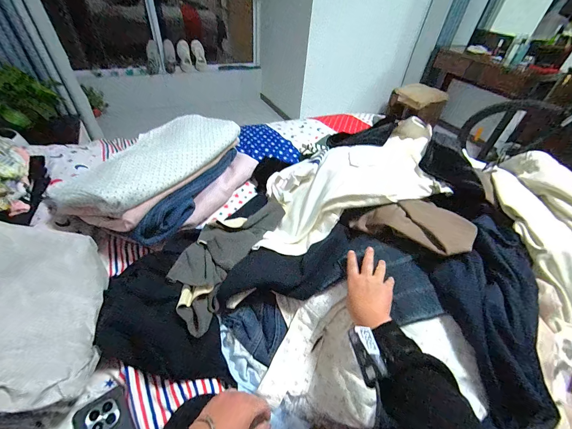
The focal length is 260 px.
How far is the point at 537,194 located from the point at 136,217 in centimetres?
95.1

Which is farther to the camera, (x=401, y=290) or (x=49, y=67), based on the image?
(x=49, y=67)

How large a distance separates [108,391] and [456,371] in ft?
2.087

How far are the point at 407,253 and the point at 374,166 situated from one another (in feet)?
0.740

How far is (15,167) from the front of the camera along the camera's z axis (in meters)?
0.655

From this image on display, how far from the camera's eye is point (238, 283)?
556 millimetres

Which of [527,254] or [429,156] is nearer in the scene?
[527,254]

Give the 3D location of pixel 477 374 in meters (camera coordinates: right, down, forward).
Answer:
(0.312, 0.260, 0.425)

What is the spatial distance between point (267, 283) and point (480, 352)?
39.1 centimetres

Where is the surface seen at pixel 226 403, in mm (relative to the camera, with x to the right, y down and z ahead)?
(-89, 287, 396)

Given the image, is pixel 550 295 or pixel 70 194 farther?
pixel 70 194

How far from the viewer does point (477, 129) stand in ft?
6.962

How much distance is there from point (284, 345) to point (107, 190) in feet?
1.686

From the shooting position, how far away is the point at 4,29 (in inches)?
51.54

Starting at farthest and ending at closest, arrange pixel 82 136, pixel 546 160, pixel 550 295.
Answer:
1. pixel 82 136
2. pixel 546 160
3. pixel 550 295

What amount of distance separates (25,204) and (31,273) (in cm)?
30.1

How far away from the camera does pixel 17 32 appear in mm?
1352

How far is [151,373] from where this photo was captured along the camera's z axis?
52.0cm

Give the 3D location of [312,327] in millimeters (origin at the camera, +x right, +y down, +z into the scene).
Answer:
(56, 238, 550)

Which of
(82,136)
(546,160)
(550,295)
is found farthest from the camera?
(82,136)

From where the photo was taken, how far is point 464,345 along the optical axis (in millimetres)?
449

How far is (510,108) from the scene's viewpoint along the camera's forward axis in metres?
2.124

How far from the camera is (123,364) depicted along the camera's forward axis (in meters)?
0.517
